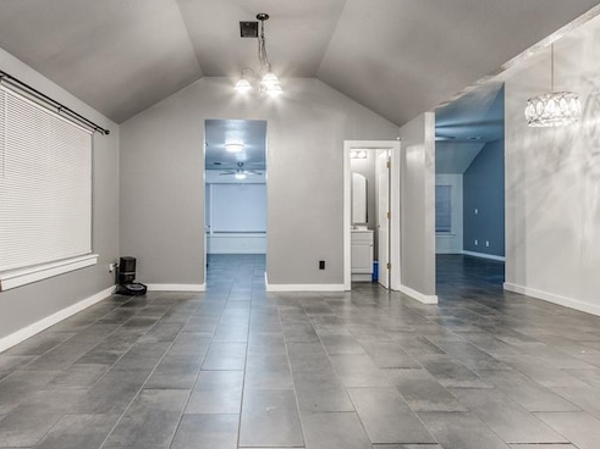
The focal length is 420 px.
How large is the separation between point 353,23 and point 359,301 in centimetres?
327

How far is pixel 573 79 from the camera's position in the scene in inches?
189

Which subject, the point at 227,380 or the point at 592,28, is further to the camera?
the point at 592,28

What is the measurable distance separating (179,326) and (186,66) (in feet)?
10.6

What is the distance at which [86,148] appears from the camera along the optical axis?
499 centimetres

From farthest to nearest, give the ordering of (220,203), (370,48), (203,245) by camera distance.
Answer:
(220,203)
(203,245)
(370,48)

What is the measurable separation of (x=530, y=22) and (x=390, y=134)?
3.36 meters

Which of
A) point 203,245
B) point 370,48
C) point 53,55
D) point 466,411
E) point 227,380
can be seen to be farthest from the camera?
point 203,245

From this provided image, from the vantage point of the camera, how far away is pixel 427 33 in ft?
11.6

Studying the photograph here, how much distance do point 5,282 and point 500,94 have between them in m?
6.86

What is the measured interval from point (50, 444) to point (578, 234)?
5.27m

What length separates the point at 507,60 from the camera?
11.0 ft

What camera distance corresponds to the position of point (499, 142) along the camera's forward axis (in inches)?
400

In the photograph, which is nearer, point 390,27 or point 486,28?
point 486,28

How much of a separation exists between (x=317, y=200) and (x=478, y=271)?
4.15 m

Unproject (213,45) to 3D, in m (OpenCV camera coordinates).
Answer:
(-1.01, -2.09, 4.77)

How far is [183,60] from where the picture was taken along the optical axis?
503 centimetres

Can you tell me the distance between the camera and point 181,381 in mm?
2786

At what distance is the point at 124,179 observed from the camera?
5.97 metres

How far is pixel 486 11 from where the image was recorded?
2.93 m

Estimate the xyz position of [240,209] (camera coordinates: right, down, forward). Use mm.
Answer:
(-1800, -476, 12510)

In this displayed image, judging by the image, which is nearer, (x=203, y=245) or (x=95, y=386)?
(x=95, y=386)

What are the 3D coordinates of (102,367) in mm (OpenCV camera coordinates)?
(-1417, 1023, 3027)
